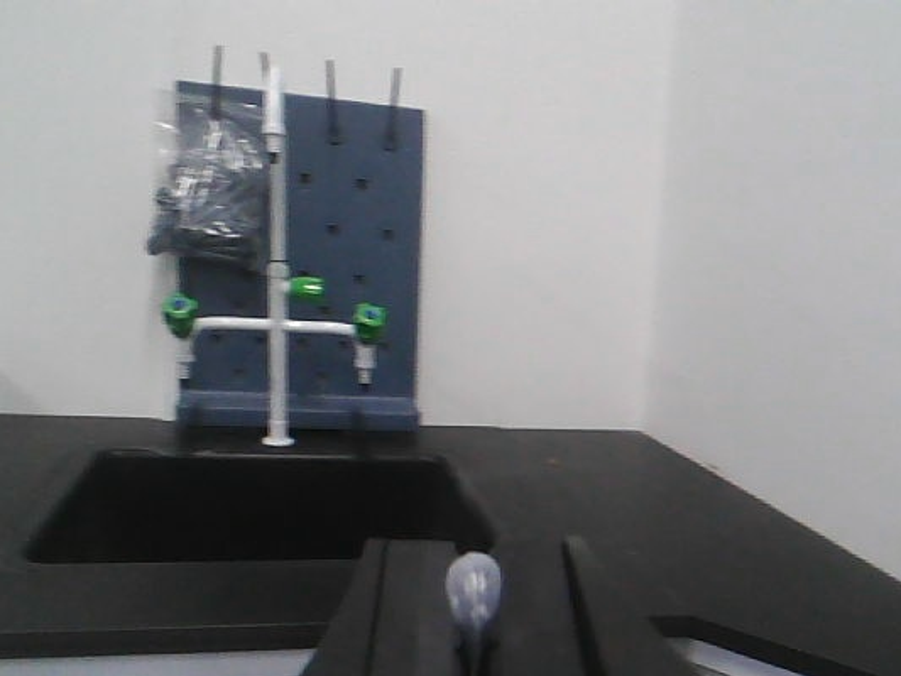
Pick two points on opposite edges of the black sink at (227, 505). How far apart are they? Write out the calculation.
True size ≈ 50.7 cm
Edge pixels: (57, 507), (472, 503)
Size in pixels = sqrt((472 - 57)^2 + (507 - 503)^2) = 415 px
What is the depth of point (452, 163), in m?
1.441
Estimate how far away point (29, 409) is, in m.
1.364
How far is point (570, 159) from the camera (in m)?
1.487
